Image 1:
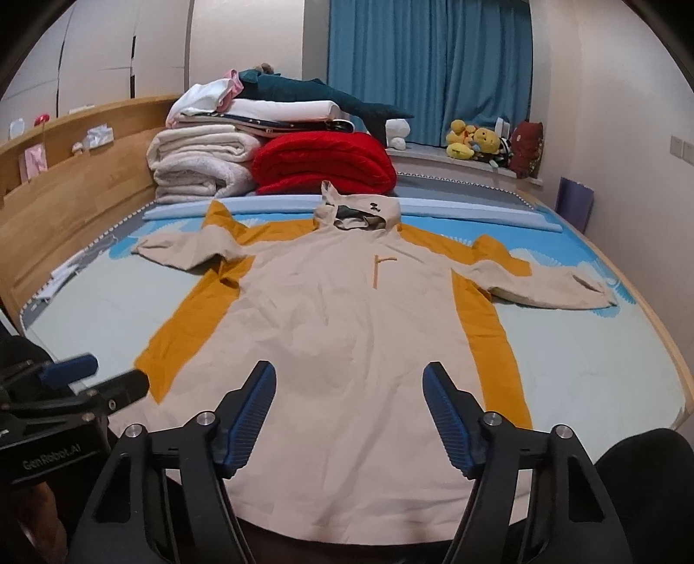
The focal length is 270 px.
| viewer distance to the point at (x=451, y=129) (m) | 1.35 |
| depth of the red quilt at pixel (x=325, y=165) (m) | 0.90 |
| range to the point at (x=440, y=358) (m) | 0.32 |
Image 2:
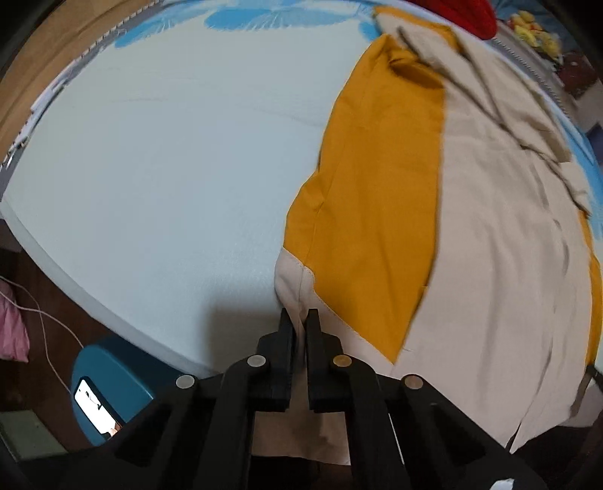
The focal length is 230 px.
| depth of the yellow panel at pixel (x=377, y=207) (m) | 0.14 |
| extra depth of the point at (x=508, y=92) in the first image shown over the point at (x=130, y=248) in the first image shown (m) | 0.69 |
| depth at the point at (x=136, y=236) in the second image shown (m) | 0.14 |
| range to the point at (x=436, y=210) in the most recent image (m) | 0.14 |
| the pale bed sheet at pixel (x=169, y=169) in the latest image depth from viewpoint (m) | 0.16 |
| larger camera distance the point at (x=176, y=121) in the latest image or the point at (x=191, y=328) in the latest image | point at (x=176, y=121) in the latest image |
